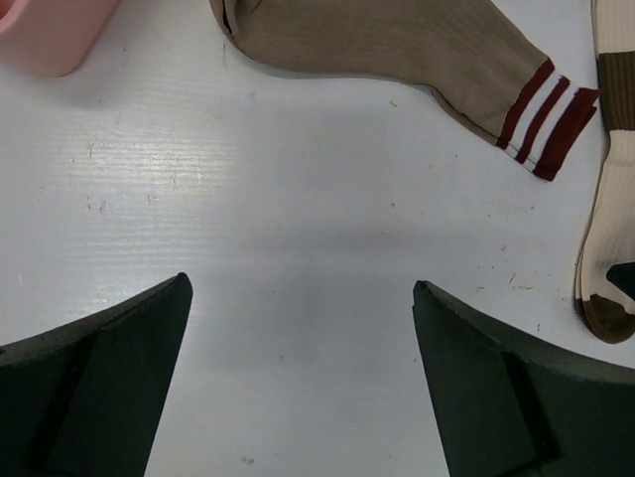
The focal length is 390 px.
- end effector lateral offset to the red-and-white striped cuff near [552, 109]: right: 19 cm
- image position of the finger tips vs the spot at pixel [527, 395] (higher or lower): higher
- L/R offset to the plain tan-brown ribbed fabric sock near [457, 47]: right: 11 cm
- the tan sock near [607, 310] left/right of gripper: right
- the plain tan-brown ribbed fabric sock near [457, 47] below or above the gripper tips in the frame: above
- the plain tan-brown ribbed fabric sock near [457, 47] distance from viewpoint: 29 cm
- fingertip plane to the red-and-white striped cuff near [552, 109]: 20 cm
